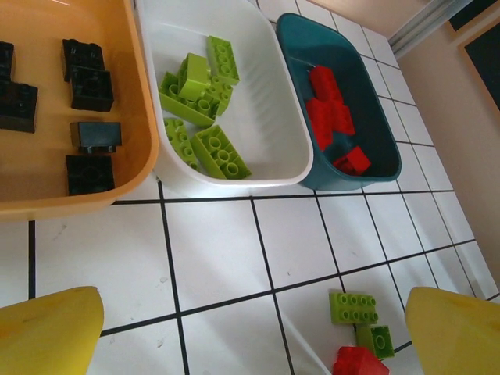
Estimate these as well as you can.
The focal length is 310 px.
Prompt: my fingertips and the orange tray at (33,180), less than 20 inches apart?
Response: yep

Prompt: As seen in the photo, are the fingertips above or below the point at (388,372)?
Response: above

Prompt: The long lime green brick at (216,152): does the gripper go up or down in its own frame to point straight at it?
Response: down

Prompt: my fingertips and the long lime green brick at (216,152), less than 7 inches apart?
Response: nope

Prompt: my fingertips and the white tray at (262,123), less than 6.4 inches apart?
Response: nope

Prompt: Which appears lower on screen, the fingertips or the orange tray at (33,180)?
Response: the fingertips

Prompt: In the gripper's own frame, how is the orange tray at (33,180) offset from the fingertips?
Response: 6.5 inches to the left / 1.0 inches down / 5.6 inches forward

